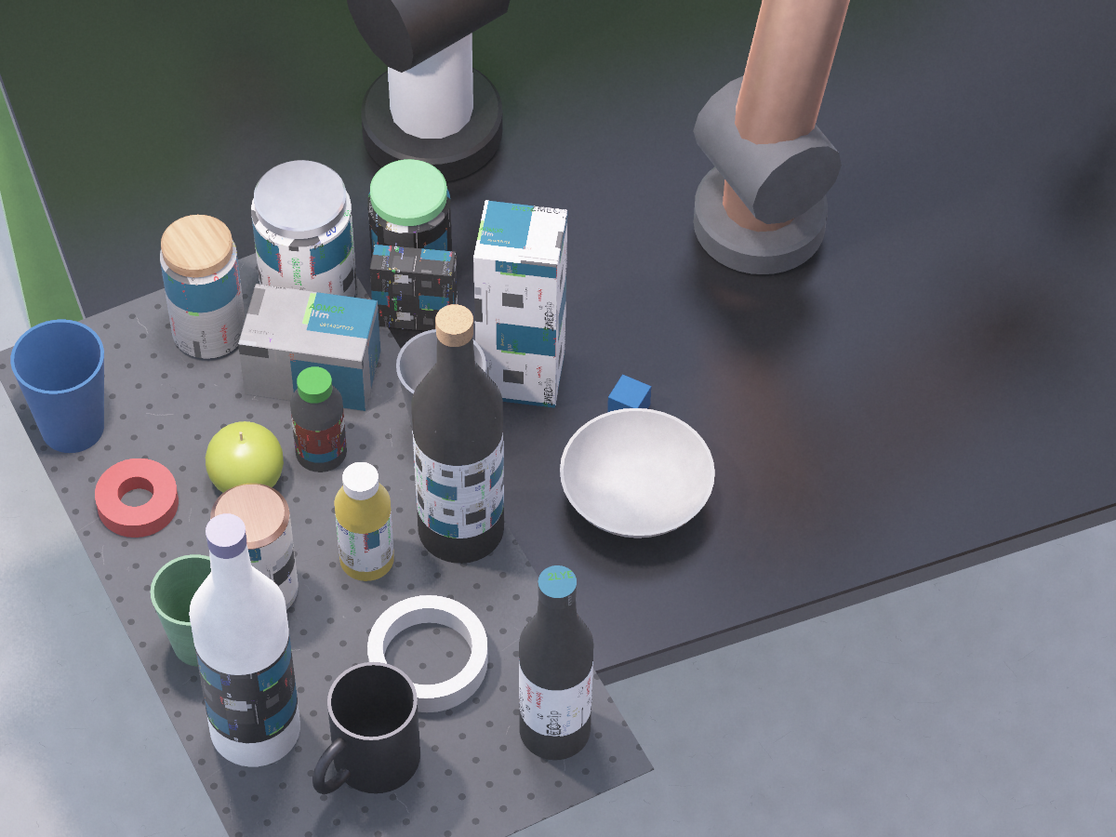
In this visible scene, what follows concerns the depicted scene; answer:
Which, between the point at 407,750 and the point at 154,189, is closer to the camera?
the point at 407,750

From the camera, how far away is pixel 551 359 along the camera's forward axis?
260.6 cm

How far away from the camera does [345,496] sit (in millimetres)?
2476

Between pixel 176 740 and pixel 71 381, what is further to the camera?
pixel 176 740

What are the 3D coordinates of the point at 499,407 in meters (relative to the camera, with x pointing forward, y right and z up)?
(2.430, -0.048, 0.009)

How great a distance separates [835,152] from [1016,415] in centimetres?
29.0

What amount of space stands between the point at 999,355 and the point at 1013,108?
306mm

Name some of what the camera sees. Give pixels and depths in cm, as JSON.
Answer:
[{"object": "bowl", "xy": [637, 472], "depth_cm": 262.0}, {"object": "block", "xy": [629, 394], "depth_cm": 263.9}]

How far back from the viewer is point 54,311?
3455 millimetres

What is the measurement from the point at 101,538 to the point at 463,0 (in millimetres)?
584

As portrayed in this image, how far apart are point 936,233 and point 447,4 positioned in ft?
1.70

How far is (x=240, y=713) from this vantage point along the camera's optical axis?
7.792 feet

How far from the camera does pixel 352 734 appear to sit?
2363 mm

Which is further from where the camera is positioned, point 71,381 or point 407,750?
point 71,381

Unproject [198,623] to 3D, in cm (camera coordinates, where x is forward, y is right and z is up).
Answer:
(230.0, -28.2, -16.1)

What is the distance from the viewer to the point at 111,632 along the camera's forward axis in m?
3.29

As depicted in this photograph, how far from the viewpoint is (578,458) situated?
8.554 ft

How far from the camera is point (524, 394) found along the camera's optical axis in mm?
2655
